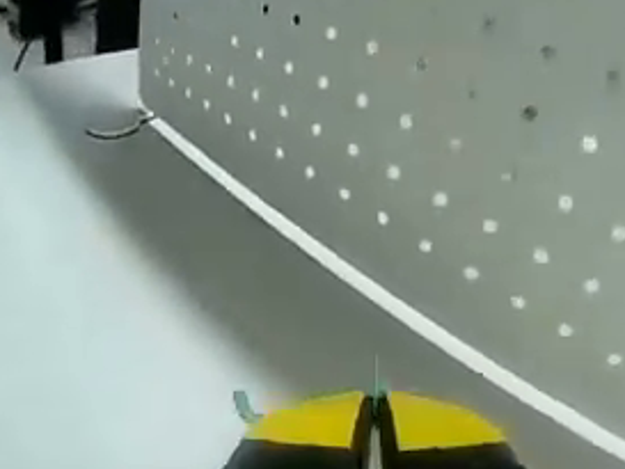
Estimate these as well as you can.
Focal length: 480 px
Input: Tell me: point (287, 85) or point (92, 438), which is nearer the camera?
Output: Point (92, 438)
Input: In this picture, how far from the camera is point (406, 193)? Give it in cm.
Output: About 21.9cm
Input: Looking at this photo, what's the depth of point (209, 289)? Give it in cm.
Output: About 25.2cm
Input: From this vantage point, how far off is point (14, 131)? Give it in cm.
Output: About 34.9cm
Input: Is point (33, 268) in front of point (175, 81), as seen from the camera? True or false?
Output: True
